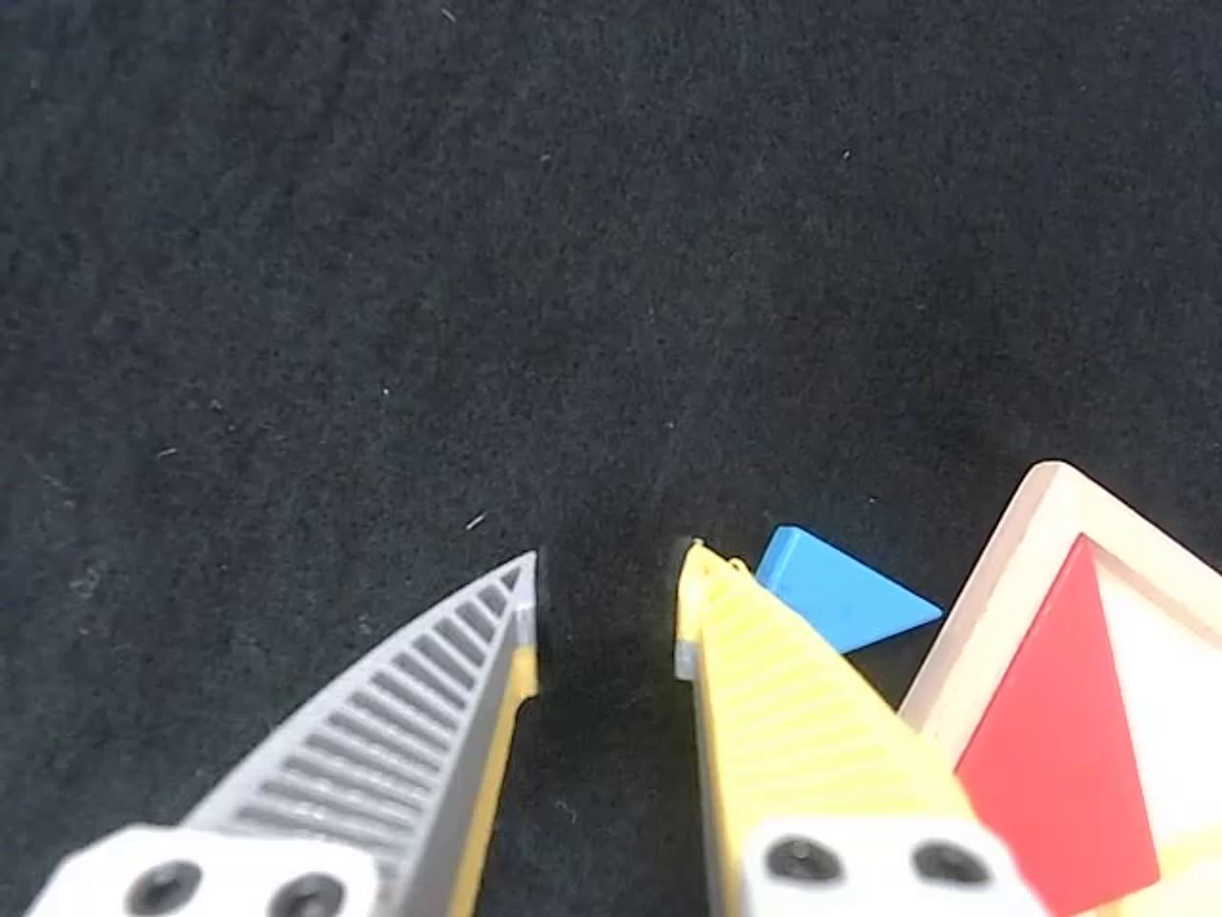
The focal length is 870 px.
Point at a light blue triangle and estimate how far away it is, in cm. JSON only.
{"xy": [841, 595], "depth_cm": 15.5}
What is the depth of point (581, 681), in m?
0.154
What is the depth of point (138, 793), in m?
0.140
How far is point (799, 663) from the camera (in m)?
0.107
